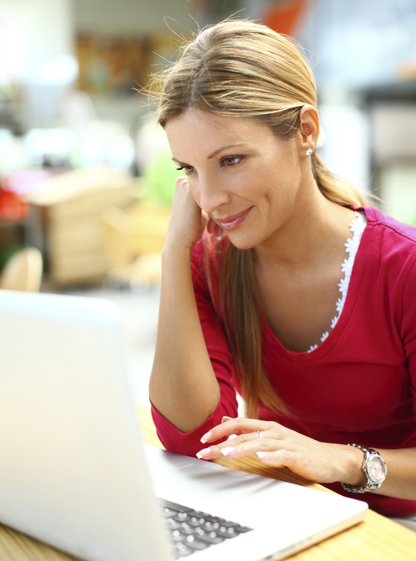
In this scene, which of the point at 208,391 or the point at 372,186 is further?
the point at 372,186

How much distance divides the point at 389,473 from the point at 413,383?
157 millimetres

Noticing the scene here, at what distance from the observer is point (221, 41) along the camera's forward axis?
2.82 ft

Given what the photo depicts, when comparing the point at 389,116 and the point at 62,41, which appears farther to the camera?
the point at 62,41

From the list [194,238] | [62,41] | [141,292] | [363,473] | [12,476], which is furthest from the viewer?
[62,41]

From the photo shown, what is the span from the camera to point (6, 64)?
6.57 m

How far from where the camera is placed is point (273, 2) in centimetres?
545

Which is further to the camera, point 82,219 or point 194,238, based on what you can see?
point 82,219

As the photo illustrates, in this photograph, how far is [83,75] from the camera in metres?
7.76

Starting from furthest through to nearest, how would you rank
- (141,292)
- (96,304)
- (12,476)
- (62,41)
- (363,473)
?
(62,41), (141,292), (363,473), (12,476), (96,304)

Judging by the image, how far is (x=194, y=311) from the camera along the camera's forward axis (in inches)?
36.7

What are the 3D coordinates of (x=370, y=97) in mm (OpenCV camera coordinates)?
(1280, -1442, 4516)

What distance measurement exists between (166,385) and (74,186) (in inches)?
203

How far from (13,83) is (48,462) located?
22.4 ft

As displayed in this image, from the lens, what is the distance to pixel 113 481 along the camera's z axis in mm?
467

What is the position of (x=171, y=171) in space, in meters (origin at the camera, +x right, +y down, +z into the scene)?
(-0.28, -0.84, 4.40)

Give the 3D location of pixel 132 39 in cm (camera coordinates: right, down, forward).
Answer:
(-105, -337, 802)

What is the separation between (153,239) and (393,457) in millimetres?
3326

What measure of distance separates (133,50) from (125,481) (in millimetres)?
8370

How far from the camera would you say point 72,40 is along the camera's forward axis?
7539 millimetres

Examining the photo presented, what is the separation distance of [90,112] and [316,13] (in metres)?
3.67

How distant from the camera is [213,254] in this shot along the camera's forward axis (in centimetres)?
109

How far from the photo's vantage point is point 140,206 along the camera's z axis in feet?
15.8
